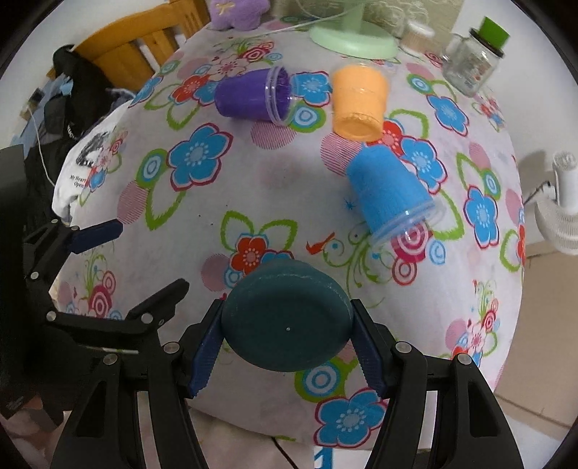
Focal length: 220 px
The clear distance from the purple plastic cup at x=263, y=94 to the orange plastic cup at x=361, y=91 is 4.9 centimeters.
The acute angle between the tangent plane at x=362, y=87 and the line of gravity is 66°.
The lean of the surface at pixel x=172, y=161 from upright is 90°.
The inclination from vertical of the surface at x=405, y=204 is 63°.
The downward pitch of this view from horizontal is 78°.
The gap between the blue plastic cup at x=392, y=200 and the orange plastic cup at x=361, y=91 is 3.2 centimeters.
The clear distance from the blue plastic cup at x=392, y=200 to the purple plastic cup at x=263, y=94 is 8.3 centimeters.
